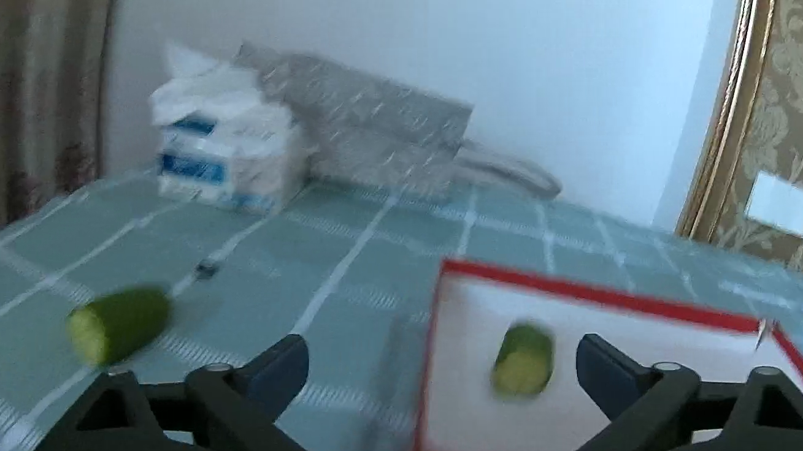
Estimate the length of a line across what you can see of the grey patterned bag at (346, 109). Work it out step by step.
Real span ≈ 12.7 cm
Endpoints: (324, 177), (359, 71)
Span in pixels = sqrt((359 - 324)^2 + (177 - 71)^2) = 112 px
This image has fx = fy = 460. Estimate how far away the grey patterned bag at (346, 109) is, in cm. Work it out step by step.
Depth = focal length * real span / span in pixels = 460 * 12.7 / 112 = 52.2 cm
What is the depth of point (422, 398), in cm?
19.8
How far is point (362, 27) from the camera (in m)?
0.755
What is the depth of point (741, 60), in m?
0.622
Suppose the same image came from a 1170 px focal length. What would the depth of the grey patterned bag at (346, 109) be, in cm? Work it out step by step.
Depth = focal length * real span / span in pixels = 1170 * 12.7 / 112 = 132.7 cm
